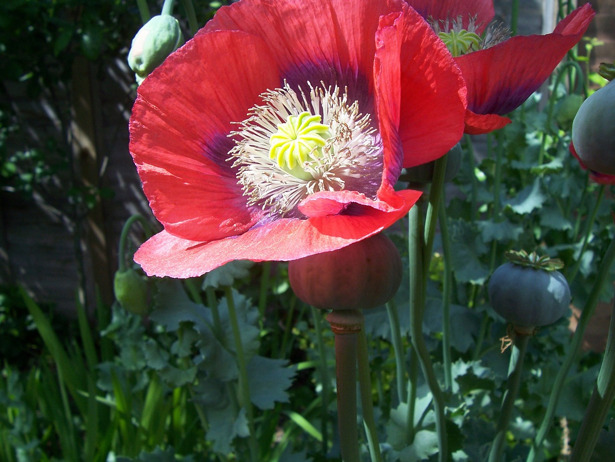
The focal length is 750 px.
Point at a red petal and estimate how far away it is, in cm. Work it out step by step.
Position in the image: (270, 239)
Opposite edges: (137, 262), (417, 198)
Size in pixels = √((417 - 137)² + (262 - 198)²) = 287 px
Actual size ≈ 7.9 cm
Distance from the camera = focal length · actual size / size in pixels = 750 · 7.9 / 287 = 20.6 cm
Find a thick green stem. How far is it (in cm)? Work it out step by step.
Position in the image: (446, 297)
Opposite edges: (442, 195), (448, 389)
Size in pixels = √((448 - 442)² + (389 - 195)²) = 194 px
Actual size ≈ 9.1 cm
Distance from the camera = focal length · actual size / size in pixels = 750 · 9.1 / 194 = 35.2 cm
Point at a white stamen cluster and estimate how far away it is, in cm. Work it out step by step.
Position in the image: (326, 165)
Opposite edges: (234, 165), (373, 127)
Size in pixels = √((373 - 234)² + (165 - 127)²) = 144 px
Actual size ≈ 4.8 cm
Distance from the camera = focal length · actual size / size in pixels = 750 · 4.8 / 144 = 25.0 cm
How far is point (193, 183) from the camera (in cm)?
23.6
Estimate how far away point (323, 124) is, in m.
0.25
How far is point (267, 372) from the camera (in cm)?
45.9
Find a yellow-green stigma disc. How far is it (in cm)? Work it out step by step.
Position in the image: (299, 143)
Opposite edges: (282, 168), (316, 115)
Size in pixels = √((316 - 282)² + (168 - 115)²) = 63 px
Actual size ≈ 2.0 cm
Distance from the camera = focal length · actual size / size in pixels = 750 · 2.0 / 63 = 23.8 cm
